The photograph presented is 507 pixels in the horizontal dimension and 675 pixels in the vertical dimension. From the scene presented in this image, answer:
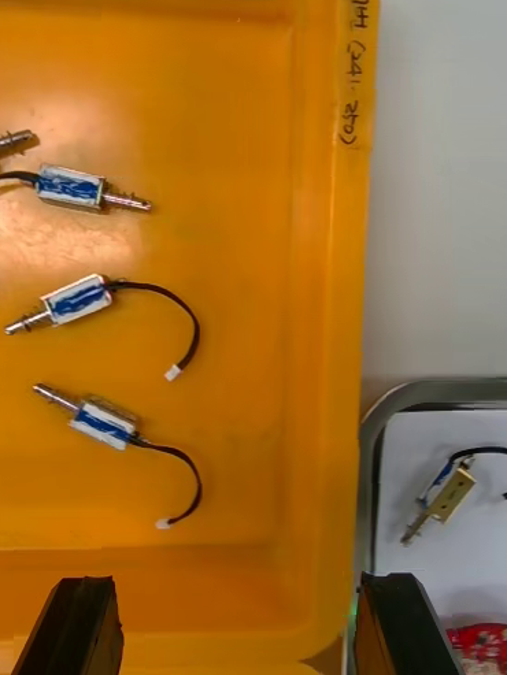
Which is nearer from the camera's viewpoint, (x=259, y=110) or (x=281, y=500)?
(x=259, y=110)

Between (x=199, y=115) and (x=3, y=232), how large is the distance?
111mm

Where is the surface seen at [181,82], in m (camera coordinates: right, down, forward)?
(-0.035, -0.123, 0.259)

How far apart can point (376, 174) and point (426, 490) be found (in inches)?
6.76

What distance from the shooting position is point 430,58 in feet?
0.899

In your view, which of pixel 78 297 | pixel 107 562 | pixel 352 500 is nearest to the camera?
pixel 352 500

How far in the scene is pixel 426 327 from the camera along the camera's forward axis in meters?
0.290

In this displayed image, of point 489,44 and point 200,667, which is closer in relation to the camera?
point 200,667

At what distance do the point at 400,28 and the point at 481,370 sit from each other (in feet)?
0.600

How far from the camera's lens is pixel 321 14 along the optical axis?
22.3 centimetres

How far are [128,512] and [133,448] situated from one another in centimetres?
3.5

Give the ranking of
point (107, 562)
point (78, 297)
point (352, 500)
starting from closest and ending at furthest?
point (352, 500) < point (78, 297) < point (107, 562)

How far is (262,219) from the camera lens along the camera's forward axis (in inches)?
10.66

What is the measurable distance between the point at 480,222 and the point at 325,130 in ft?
0.389

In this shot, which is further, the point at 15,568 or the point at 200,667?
the point at 15,568

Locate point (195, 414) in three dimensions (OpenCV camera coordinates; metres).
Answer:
(-0.030, 0.040, 0.279)

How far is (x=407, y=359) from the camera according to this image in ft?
0.952

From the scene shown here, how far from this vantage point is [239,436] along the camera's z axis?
11.12 inches

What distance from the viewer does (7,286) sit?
260mm

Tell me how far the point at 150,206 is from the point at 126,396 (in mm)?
96

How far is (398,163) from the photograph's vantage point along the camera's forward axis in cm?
27.8

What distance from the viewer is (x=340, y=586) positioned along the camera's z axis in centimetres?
22.8

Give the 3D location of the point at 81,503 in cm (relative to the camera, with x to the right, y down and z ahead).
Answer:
(-9.0, 8.6, 27.8)
